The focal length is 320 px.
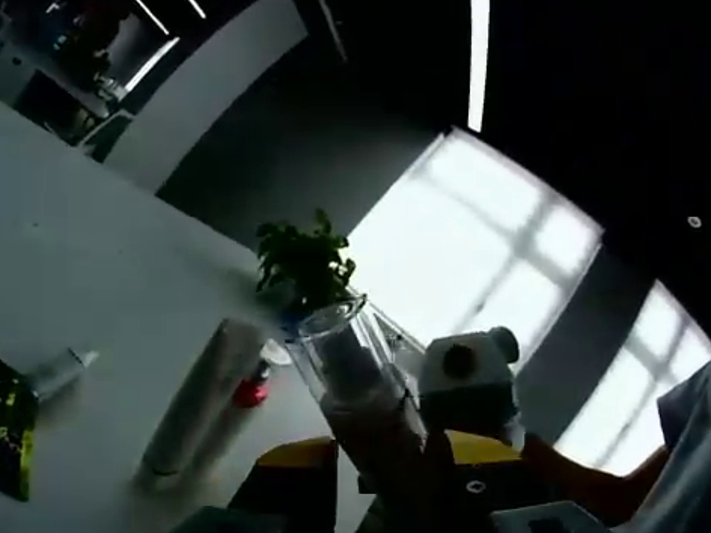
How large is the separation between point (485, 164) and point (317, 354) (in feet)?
9.681

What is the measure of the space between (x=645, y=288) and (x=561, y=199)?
3.787 ft

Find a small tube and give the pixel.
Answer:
(59,369)

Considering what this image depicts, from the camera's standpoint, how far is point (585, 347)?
2.000 meters

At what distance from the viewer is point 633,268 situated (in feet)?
6.636

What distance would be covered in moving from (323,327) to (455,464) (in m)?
0.061

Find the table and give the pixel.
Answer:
[35, 259]

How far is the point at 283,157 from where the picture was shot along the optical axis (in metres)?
2.977

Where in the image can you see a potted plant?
[303,262]

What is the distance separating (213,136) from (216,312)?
298.2 centimetres

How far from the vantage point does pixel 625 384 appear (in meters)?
1.807

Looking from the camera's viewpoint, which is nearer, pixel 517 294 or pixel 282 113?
pixel 517 294

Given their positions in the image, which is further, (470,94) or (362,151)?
(362,151)

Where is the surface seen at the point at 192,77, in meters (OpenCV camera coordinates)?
(-1.433, -1.627, 2.123)

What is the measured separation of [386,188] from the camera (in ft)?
8.888

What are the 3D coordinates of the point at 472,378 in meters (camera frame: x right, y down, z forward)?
(0.089, 0.086, 0.224)

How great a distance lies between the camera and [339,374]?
0.103 metres

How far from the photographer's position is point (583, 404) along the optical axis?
73.92 inches

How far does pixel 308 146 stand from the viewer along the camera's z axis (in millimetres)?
2960

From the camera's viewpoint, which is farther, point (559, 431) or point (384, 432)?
point (559, 431)
